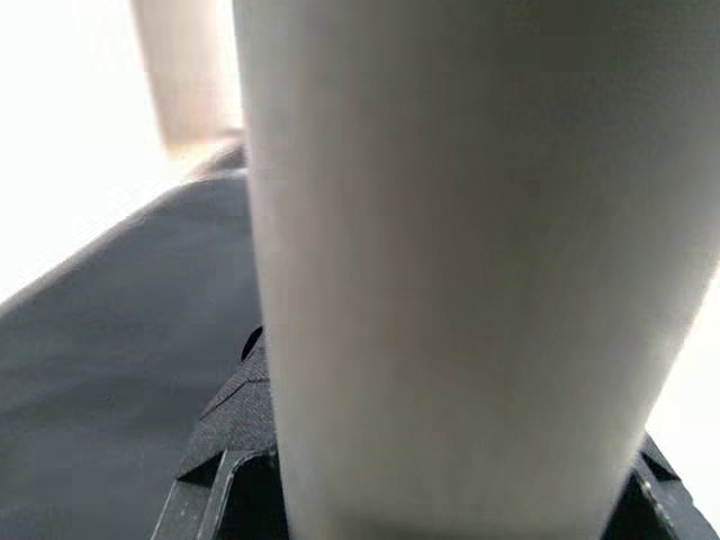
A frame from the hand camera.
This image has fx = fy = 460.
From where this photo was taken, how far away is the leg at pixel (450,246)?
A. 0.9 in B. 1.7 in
B.

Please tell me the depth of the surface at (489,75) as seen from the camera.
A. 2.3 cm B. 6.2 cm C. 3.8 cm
C.

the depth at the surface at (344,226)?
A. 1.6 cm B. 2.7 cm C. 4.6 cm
C.

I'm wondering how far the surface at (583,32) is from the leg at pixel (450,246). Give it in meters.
0.021 m

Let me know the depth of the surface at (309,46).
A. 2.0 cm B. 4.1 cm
B.

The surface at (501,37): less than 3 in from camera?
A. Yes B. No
A.

